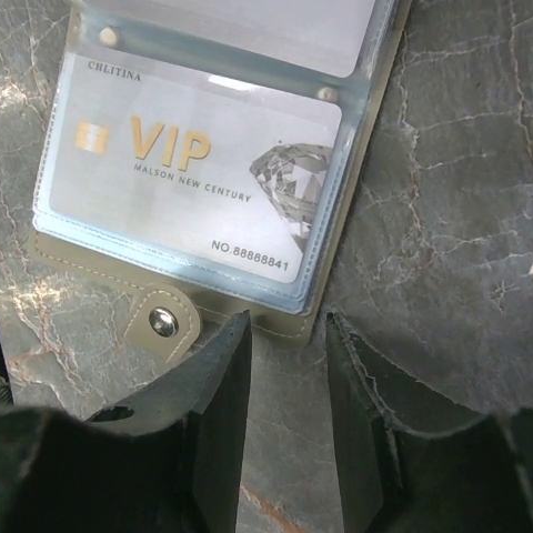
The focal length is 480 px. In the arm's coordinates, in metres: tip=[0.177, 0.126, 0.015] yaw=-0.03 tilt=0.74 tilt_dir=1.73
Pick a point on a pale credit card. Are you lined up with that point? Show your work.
Pale credit card: at (185, 171)
Going straight down, the gripper lands at: (290, 318)
Gap right in the picture ≈ -0.031 m
Gap up in the picture ≈ 0.046 m
Picture right, in the arm's axes = (cos(yaw), sin(yaw)) = (cos(-0.03), sin(-0.03)) = (1.000, -0.030)
Picture up, in the arm's axes = (-sin(yaw), cos(yaw)) = (0.030, 1.000)
Move = gap right × picture right + gap up × picture up = -0.031 × (1.000, -0.030) + 0.046 × (0.030, 1.000) = (-0.030, 0.047) m
Target = tip + move = (0.177, 0.126) + (-0.030, 0.047) = (0.147, 0.173) m
Distance to move = √((-0.030)² + 0.047²) = 0.056 m
Lined up (within 0.02 m)? 0.056 ≥ 0.02, so no
